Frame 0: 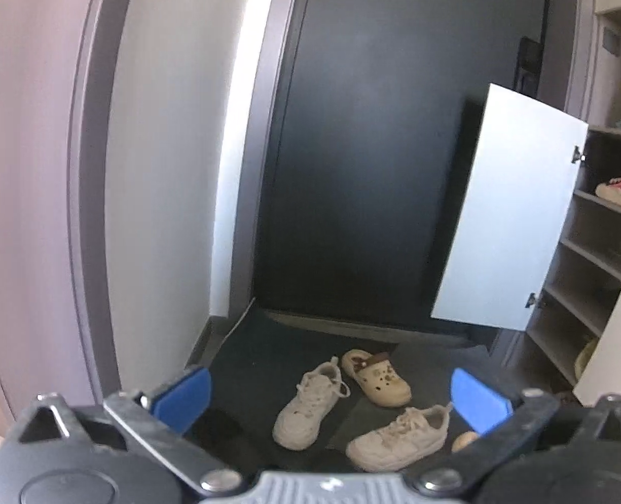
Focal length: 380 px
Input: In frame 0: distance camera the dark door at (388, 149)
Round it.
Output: The dark door at (388, 149) sits about 122 cm away.
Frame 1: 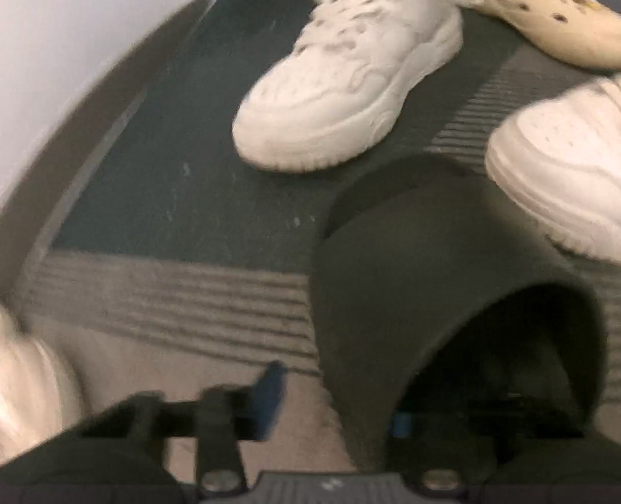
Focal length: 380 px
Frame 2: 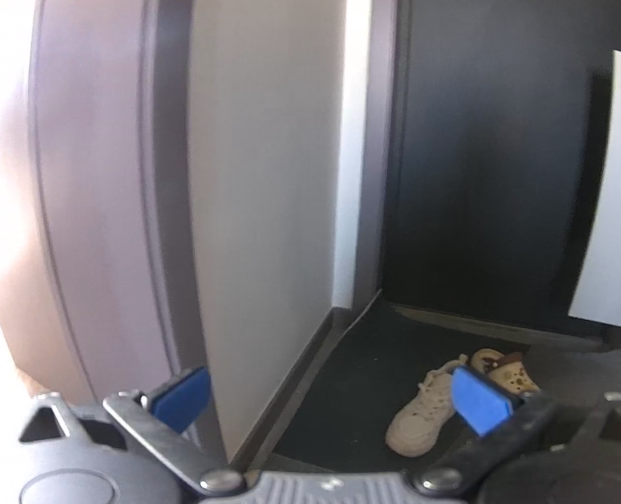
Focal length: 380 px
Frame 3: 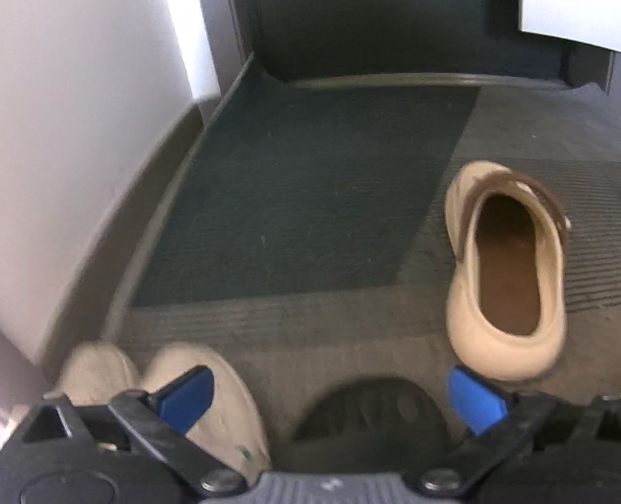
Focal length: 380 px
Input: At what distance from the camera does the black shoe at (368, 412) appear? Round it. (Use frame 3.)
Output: Around 25 cm.
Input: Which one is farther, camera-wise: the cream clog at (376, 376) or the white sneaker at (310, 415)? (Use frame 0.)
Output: The cream clog, it's more distant.
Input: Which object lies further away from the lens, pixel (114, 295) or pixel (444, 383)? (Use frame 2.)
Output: Pixel (444, 383) is deeper.
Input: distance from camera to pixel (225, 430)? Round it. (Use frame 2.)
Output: Approximately 57 cm.
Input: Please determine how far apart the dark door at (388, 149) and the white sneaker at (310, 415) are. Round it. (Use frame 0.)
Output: Close to 88 cm.
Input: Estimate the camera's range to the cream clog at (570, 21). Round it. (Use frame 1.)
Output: 26 cm.
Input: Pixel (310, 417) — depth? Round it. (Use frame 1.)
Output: Roughly 18 cm.
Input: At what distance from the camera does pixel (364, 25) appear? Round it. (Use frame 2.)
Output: Pixel (364, 25) sits about 85 cm away.
